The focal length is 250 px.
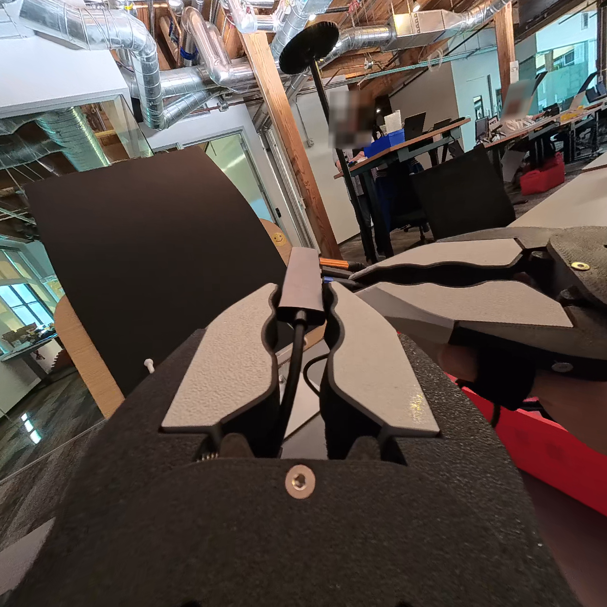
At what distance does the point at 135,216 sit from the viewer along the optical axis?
15.77 inches

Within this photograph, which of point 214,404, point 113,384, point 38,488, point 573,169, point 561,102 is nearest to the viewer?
point 214,404

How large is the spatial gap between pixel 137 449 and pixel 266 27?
340.9cm

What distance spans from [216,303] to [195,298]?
0.100ft

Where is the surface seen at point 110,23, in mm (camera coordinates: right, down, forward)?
(-1381, -2005, 1822)

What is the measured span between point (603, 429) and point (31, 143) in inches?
188.80

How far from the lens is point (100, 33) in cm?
181.6

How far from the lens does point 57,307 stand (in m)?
0.33

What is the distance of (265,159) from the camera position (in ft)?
13.15

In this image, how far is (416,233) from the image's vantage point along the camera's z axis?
4.14 meters

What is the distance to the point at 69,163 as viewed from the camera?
384.9 centimetres

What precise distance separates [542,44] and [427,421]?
799.7 centimetres

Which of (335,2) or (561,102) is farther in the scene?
(561,102)

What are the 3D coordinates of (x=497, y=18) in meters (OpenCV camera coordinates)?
(3.269, -4.801, 4.285)

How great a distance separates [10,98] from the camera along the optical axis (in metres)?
1.79

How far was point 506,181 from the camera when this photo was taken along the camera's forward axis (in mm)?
4429

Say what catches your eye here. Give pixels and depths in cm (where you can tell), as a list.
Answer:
- black curved board (148, 256): 38.0 cm
- red bin (542, 460): 23.6 cm
- person (358, 185)
- slim dark grey hub (302, 282): 13.3 cm

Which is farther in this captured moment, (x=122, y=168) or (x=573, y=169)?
(x=573, y=169)
